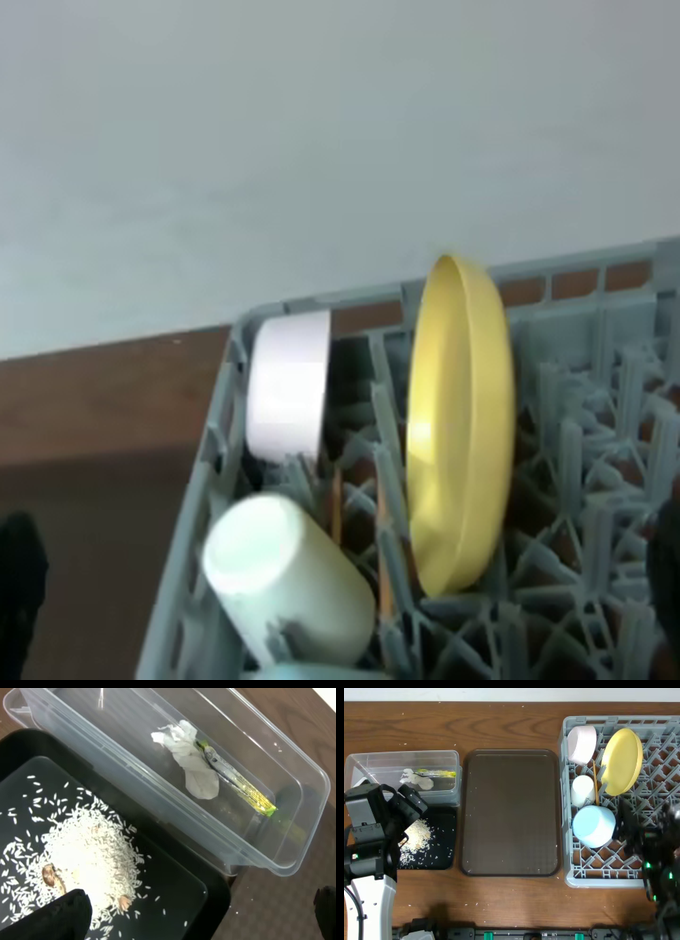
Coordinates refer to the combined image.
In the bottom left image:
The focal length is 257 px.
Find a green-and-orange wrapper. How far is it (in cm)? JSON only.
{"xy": [238, 787], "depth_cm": 31.4}
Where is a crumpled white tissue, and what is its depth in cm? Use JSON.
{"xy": [192, 759], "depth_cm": 29.7}
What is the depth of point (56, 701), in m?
0.19
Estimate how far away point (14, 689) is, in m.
0.27
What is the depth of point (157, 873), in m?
0.29
